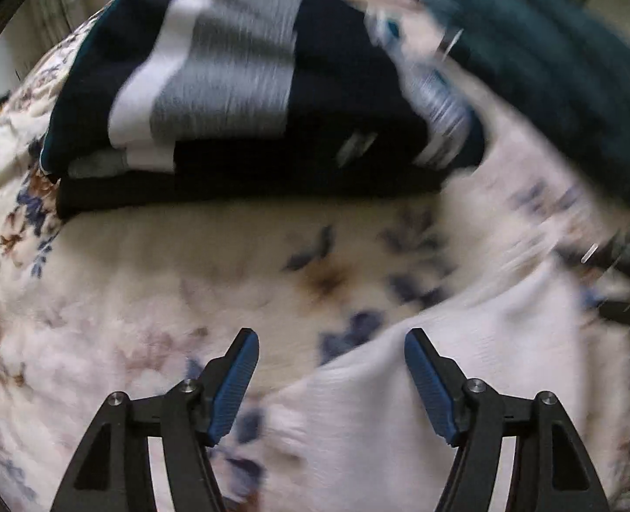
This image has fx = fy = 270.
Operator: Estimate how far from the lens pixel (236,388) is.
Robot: 8.8 centimeters
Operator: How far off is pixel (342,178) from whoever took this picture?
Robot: 15.3 centimeters
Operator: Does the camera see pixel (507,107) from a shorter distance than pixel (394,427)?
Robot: no
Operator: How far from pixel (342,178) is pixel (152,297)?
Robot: 13.6 centimeters
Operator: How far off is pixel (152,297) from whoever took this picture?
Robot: 13.8 centimeters
